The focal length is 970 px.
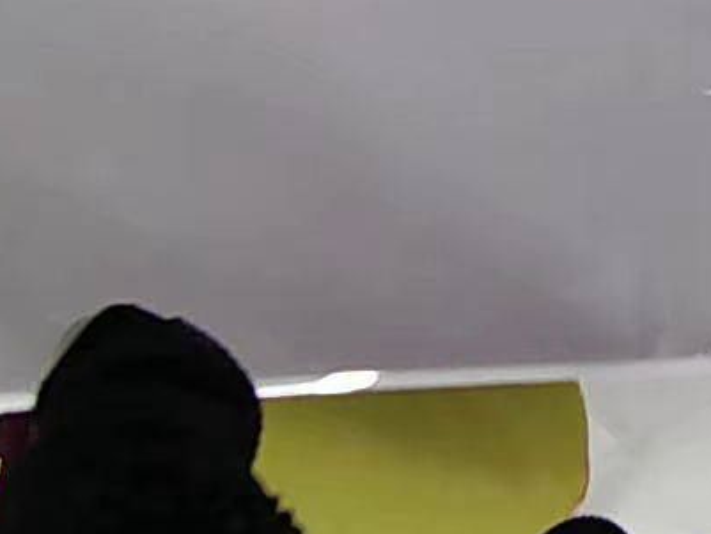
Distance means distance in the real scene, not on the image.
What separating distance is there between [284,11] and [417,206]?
0.043 meters

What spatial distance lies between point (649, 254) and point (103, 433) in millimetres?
125

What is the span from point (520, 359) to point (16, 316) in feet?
0.290

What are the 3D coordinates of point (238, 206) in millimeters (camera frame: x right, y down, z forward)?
(-20, -11, 189)

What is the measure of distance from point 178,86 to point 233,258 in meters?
0.033

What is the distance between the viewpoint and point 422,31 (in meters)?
0.185

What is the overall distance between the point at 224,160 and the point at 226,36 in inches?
0.90

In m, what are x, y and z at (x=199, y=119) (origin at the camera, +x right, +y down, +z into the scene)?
(-0.026, -0.027, 0.190)

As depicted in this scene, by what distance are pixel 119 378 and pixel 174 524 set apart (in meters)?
0.019

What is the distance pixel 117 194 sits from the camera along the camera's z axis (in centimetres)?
19.2

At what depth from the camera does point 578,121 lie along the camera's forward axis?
0.600ft

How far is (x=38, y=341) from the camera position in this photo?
0.194 m

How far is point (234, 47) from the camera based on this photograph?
189mm

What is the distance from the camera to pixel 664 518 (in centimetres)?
87.5

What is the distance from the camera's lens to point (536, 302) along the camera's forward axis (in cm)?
18.5

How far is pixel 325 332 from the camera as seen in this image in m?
0.188

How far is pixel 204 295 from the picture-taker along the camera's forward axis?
0.190 m

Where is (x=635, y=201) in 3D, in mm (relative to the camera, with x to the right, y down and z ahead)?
(54, -12, 183)
